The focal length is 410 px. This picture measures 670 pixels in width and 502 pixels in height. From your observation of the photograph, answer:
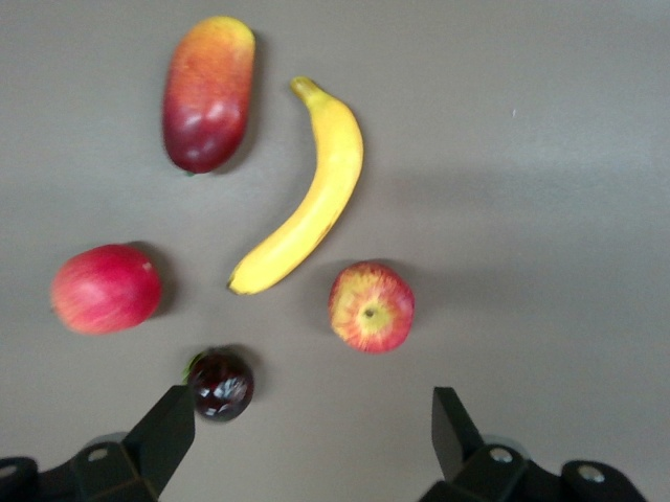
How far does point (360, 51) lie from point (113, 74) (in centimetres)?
21.1

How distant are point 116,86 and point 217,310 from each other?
21.4cm

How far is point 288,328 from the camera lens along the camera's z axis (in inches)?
15.01

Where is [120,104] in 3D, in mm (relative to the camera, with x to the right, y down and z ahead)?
(-188, -131, 348)

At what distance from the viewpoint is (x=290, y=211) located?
362 millimetres

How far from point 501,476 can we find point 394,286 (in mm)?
219

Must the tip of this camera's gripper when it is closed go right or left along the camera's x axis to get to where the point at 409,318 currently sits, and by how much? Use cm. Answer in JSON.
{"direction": "right", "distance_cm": 6.6}

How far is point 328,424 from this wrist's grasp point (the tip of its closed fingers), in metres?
0.255

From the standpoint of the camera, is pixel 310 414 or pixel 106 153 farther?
pixel 310 414

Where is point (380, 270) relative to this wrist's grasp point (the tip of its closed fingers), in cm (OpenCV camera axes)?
(4.4, -5.1, 15.7)

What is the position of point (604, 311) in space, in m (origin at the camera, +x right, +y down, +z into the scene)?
(0.246, 0.051, 0.371)

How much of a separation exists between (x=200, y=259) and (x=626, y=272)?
388 mm

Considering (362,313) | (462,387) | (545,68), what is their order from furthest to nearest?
(462,387) > (545,68) > (362,313)

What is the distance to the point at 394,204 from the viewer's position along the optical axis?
1.178 ft

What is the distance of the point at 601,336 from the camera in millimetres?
375

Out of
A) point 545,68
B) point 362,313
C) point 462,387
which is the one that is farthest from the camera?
point 462,387

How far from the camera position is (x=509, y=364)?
0.382 m

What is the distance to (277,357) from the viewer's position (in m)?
0.386

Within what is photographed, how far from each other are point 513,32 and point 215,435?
457mm

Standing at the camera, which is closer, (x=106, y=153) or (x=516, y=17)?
(x=516, y=17)

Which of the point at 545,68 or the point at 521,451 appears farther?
the point at 521,451

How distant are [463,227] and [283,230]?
159mm

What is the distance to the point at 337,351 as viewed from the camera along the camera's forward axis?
384 mm

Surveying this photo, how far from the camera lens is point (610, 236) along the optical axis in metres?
0.359

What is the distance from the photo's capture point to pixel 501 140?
0.347m

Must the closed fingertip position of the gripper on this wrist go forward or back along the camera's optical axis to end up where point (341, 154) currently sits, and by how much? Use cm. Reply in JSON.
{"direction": "forward", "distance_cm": 15.4}

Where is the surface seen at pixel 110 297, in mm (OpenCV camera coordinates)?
(-179, 33, 317)
